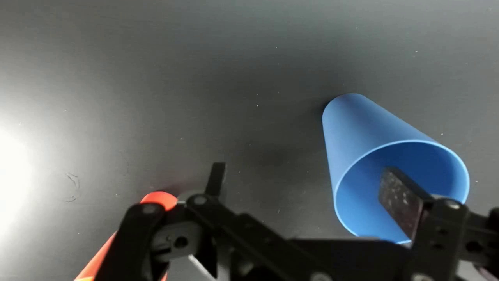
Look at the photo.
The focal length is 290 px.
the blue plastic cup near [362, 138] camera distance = 20.3cm.
